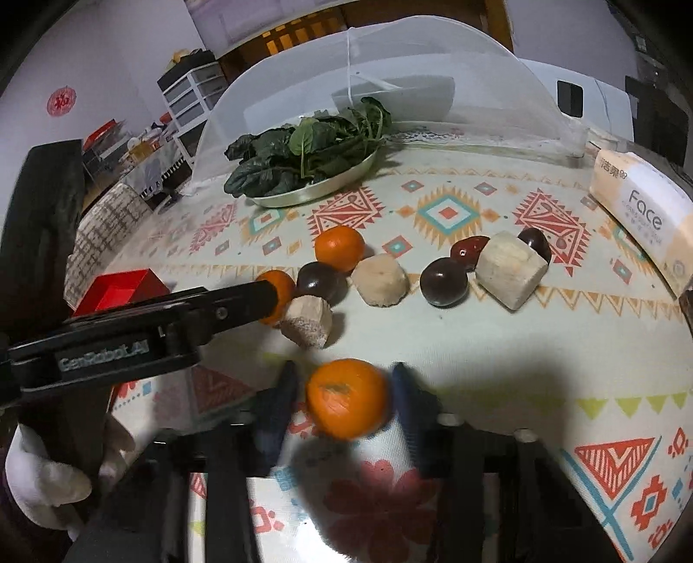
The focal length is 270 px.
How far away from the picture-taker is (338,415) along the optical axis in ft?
0.315

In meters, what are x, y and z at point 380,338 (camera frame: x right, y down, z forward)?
(0.021, 0.022, 0.144)

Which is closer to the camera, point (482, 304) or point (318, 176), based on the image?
point (482, 304)

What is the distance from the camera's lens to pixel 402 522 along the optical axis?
0.270 feet

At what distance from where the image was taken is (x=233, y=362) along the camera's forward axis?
0.162 metres

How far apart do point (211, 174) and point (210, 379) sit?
439mm

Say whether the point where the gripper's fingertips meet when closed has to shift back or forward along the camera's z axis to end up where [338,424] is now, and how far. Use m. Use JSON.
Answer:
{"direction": "back", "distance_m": 0.033}

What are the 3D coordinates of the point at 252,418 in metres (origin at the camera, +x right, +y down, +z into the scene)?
(-0.030, 0.039, 0.078)

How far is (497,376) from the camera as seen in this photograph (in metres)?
0.111

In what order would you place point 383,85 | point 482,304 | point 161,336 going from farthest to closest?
point 383,85
point 482,304
point 161,336

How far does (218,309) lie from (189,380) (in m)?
0.102

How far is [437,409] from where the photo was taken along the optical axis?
0.083 metres

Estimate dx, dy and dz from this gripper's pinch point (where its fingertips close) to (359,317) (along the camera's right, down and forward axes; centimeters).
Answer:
(0.9, -2.6, 2.7)

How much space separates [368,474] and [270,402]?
0.059 meters

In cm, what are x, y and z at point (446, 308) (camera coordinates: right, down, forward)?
(5.9, 0.5, 14.3)

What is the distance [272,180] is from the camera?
248 millimetres

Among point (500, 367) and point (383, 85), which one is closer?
point (500, 367)

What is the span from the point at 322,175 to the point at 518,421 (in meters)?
0.248

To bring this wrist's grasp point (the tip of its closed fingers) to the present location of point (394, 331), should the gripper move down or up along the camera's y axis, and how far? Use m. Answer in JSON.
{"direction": "up", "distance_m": 0.019}

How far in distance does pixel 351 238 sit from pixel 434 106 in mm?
238

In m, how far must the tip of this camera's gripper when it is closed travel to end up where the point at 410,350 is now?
0.036

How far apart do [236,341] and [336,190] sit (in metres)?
0.181

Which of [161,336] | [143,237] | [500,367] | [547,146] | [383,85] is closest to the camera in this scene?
[161,336]

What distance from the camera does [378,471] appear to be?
0.330ft

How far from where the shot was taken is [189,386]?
15.9cm

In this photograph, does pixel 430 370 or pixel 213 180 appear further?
pixel 213 180

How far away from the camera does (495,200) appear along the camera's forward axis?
0.620 feet
